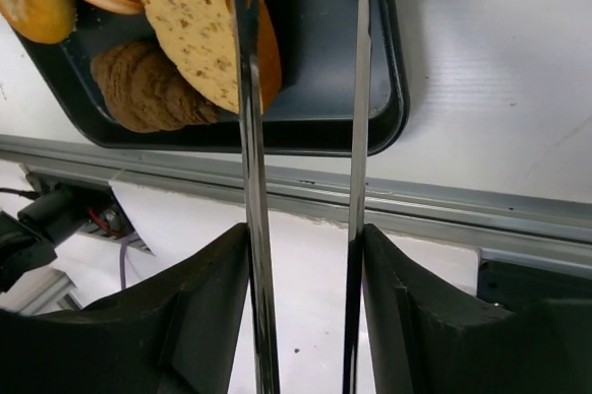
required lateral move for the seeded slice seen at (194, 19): left
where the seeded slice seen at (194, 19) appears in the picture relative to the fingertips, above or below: above
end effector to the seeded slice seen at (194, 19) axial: 0.132m
